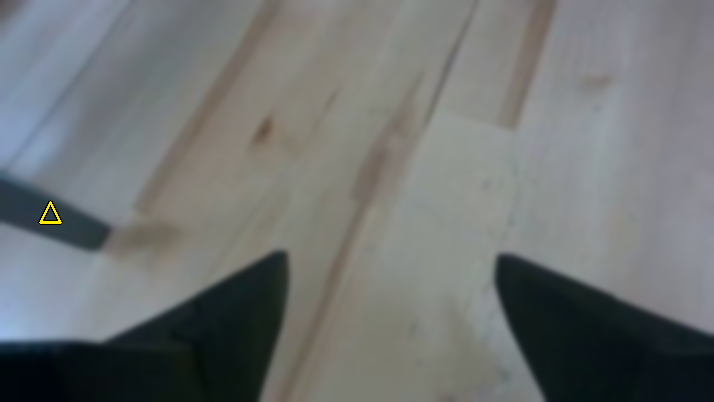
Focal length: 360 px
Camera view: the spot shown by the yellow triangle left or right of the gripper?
left
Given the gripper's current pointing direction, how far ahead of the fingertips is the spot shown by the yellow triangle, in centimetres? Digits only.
4.8
